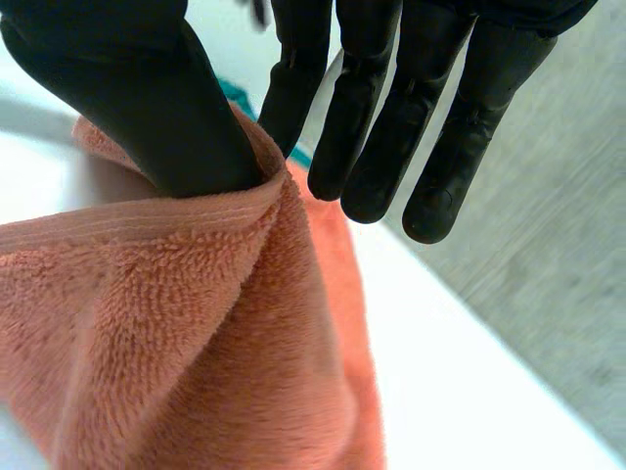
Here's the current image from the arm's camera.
The image puts the spot at pixel (524,254) at a depth of 63.4cm.
By my estimate, the spot at pixel (564,272) is 59.6cm from the camera.
The spot at pixel (582,154) is at a depth of 59.2cm.
The spot at pixel (402,271) lies at roughly 63.1cm from the camera.
In this photo, of the spot at pixel (527,280) and the spot at pixel (72,117), the one closer to the camera is the spot at pixel (72,117).
